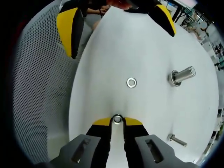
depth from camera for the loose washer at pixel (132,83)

~135 millimetres

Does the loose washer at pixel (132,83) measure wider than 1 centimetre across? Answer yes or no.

yes

